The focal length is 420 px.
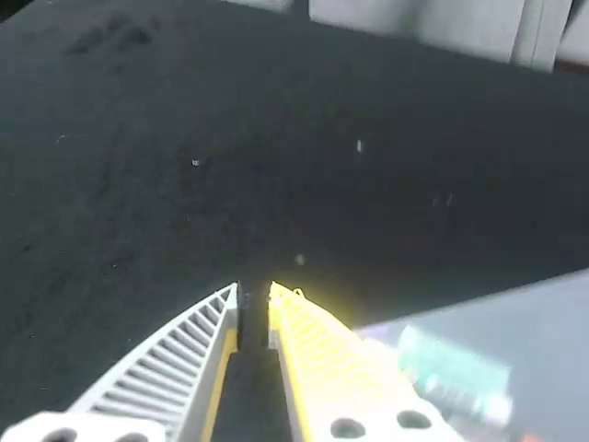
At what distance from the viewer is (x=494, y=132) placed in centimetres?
36.0

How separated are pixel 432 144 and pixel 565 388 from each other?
20.0 cm

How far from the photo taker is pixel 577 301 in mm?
271

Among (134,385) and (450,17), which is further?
(450,17)

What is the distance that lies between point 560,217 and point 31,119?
452 mm

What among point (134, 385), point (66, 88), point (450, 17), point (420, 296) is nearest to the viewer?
point (134, 385)

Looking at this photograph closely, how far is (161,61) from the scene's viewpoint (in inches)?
17.02

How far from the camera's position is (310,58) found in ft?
1.41

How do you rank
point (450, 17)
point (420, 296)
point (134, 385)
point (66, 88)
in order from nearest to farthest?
point (134, 385)
point (420, 296)
point (66, 88)
point (450, 17)

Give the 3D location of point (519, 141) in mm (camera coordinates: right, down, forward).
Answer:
(197, -62, 353)

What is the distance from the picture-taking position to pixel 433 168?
1.113 ft

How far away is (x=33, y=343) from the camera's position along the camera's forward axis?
26.7cm

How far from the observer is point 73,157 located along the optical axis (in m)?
0.36

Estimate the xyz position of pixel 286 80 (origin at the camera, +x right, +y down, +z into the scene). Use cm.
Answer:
(0.2, -13.2, 40.9)

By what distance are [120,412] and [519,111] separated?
0.40 m

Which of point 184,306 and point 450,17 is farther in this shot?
point 450,17

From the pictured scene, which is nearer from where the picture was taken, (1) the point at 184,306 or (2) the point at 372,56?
(1) the point at 184,306

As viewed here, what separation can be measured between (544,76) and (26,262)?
473 mm

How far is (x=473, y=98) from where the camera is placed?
38.5 centimetres

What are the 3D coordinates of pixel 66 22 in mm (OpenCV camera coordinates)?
(-250, -221, 481)

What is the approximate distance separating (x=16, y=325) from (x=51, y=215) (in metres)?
0.09

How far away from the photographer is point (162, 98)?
399 millimetres

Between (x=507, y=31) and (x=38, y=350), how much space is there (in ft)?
2.08
